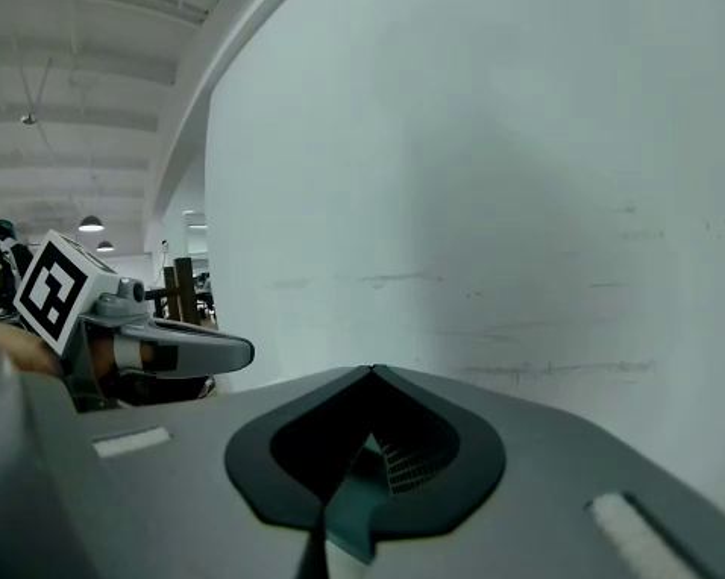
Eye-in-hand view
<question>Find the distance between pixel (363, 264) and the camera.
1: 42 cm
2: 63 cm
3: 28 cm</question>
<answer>1</answer>
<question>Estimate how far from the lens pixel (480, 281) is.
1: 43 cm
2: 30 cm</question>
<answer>2</answer>
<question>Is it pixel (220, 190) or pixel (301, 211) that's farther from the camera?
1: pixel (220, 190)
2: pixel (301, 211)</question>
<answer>1</answer>
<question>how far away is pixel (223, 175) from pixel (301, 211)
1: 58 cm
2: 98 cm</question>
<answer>1</answer>
